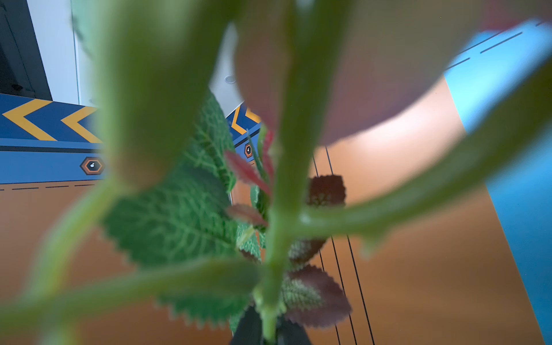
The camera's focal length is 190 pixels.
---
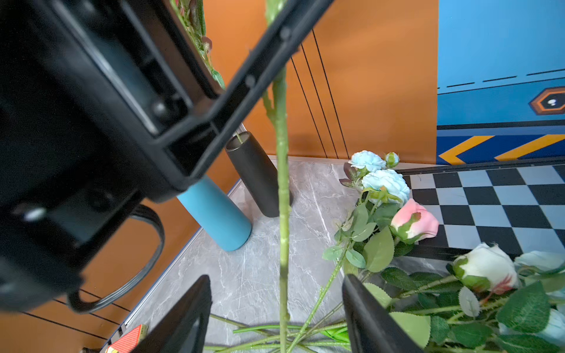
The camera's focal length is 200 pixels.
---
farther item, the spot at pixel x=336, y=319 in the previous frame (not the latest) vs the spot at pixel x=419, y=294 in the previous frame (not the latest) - the spot at pixel x=419, y=294 in the previous frame (not the latest)
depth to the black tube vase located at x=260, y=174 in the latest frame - 45.1 cm
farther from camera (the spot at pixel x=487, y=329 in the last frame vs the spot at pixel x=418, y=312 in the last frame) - the spot at pixel x=418, y=312 in the last frame
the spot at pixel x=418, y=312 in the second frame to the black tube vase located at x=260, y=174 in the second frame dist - 33.7 cm
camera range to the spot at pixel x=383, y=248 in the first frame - 33.4 cm
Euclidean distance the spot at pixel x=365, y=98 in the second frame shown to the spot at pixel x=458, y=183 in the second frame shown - 23.0 cm
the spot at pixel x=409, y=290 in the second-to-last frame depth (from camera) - 30.8 cm
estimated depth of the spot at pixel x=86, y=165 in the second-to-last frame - 47.3 cm
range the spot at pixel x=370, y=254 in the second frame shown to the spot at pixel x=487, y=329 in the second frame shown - 12.8 cm
